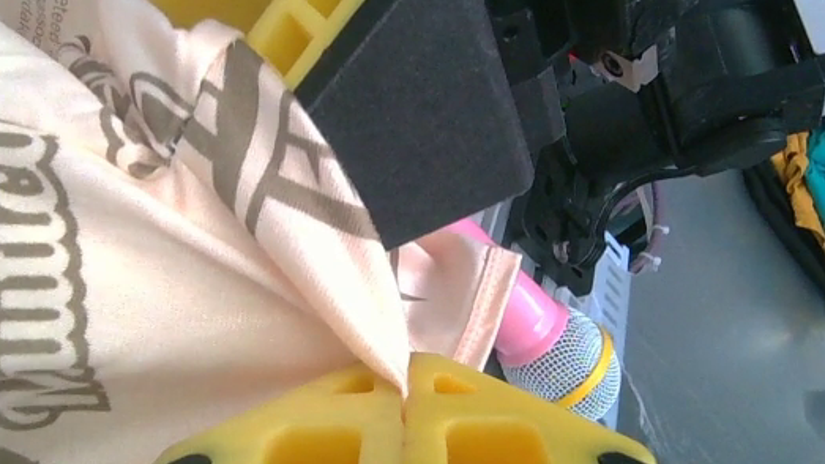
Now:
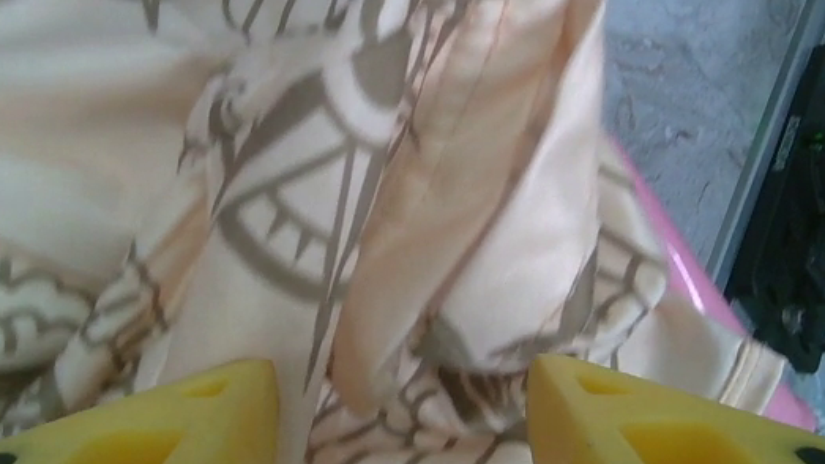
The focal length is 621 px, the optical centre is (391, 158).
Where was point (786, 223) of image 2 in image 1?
[548, 177]
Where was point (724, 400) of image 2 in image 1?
[481, 299]
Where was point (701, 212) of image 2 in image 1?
hidden
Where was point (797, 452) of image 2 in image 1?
on the gripper
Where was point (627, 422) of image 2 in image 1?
on the gripper
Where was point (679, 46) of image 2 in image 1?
hidden
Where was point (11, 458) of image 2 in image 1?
on the gripper
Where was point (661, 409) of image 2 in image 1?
on the gripper
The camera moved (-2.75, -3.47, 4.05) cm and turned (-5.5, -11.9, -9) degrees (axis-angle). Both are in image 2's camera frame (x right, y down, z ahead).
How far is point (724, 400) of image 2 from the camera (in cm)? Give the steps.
Match in image 1: (481, 299)
Lens distortion: small
Without the rotation = (481, 299) rotated by (5.5, 11.9, 9) degrees = (596, 266)
Disparity in y = 266 - 400 = -134 px
Pixels from centre = 266 - 158 = 108 px
Depth = (focal length × move down - pixels from centre × move ahead) / disparity = (621 × (-3.47) - 108 × 4.05) / (-134) = (-2154.87 - 437.4) / (-134) = -2592.27 / (-134) = 19.3 cm
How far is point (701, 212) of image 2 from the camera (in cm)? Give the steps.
Match in image 1: hidden, so can't triangulate
Estimated depth ≈ 27.6 cm
